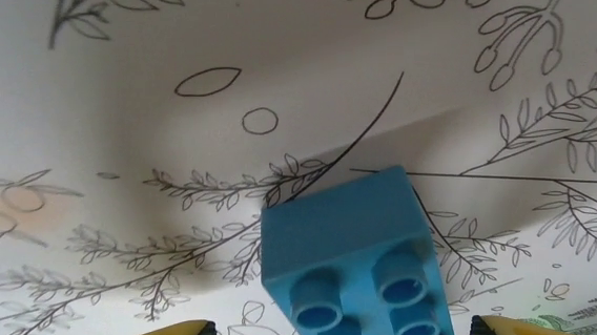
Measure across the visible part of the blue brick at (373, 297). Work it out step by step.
Actual size: about 3.0 cm
Edges: (292, 324), (441, 275)
Size in the image = sqrt((441 - 292)^2 + (324 - 275)^2) = 157 px
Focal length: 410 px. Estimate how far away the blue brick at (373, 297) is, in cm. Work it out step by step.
Distance = focal length * actual size / size in the image = 410 * 3.0 / 157 = 7.8 cm
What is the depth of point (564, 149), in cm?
8.9
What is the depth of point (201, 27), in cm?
6.2
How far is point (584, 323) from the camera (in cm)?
14.2
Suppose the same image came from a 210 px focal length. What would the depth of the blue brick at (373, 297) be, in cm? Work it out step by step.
Distance = focal length * actual size / size in the image = 210 * 3.0 / 157 = 4.0 cm
